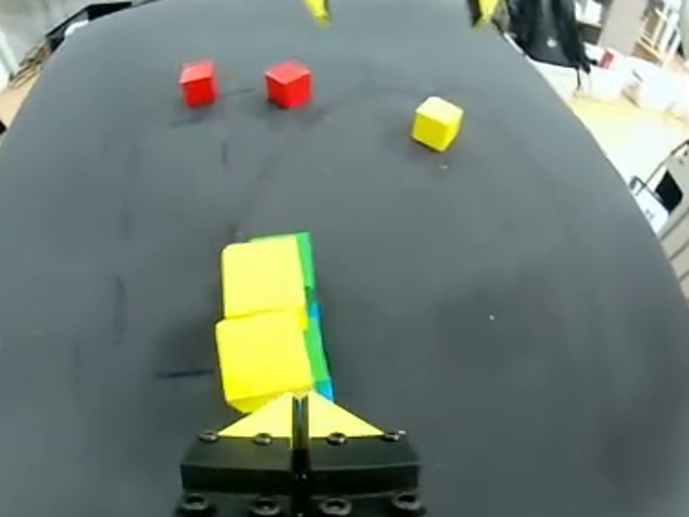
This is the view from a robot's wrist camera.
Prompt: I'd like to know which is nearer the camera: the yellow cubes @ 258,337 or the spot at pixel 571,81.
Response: the yellow cubes @ 258,337

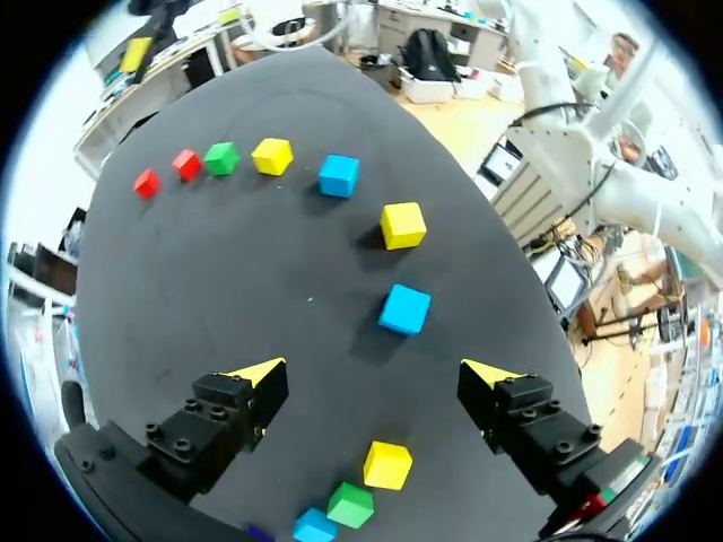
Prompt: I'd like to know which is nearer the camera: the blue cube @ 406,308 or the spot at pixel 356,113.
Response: the blue cube @ 406,308

